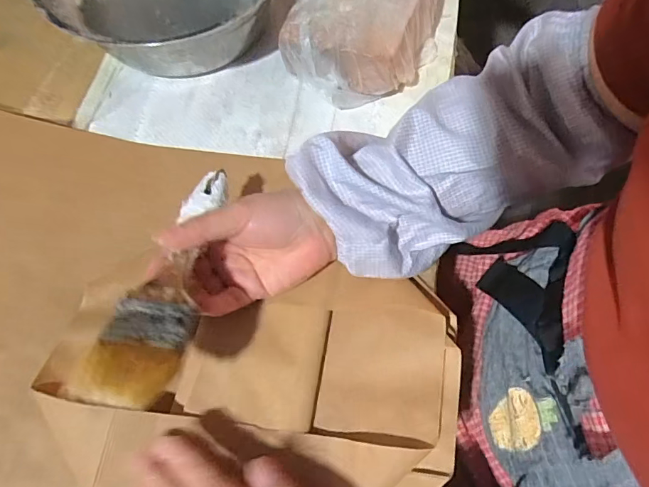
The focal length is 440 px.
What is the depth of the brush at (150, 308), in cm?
28.0
